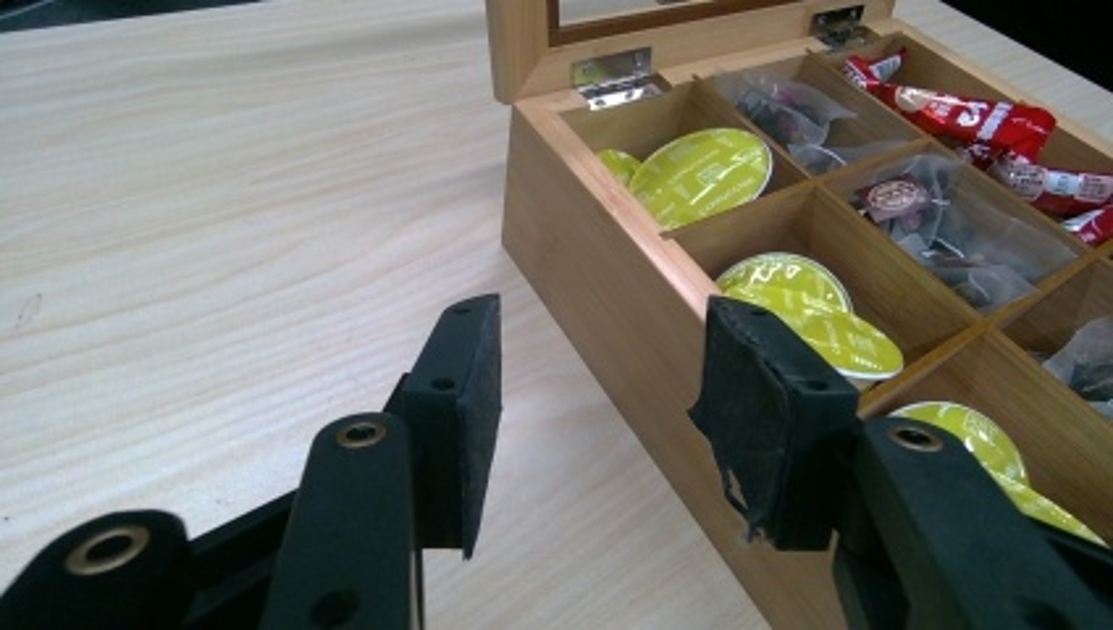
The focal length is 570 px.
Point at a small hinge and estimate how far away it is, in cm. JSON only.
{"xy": [615, 80], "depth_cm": 22.5}
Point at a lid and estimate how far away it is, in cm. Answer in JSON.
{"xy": [542, 35], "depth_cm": 20.1}
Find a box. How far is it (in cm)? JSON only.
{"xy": [620, 274], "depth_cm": 18.4}
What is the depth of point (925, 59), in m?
0.279
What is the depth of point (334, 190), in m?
0.273
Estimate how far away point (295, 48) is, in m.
0.344
